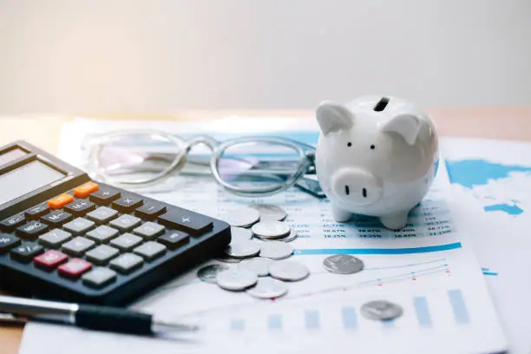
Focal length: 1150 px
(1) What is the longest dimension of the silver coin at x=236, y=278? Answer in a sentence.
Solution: The length of the silver coin at x=236, y=278 is about 2.0 centimetres.
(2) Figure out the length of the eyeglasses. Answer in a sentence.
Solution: The true length of the eyeglasses, not its pixel size, is 14.6 centimetres.
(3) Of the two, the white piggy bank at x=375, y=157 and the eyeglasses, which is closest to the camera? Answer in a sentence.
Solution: Looking at the white piggy bank at x=375, y=157 and the eyeglasses, what sits nearer the lens is the white piggy bank.
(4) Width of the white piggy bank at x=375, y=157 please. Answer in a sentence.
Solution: The physical width of the white piggy bank at x=375, y=157 comes out to 7.1 centimetres.
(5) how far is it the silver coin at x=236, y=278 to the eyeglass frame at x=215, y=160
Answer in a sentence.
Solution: Between the silver coin at x=236, y=278 and the eyeglass frame at x=215, y=160, the distance is 15.4 centimetres.
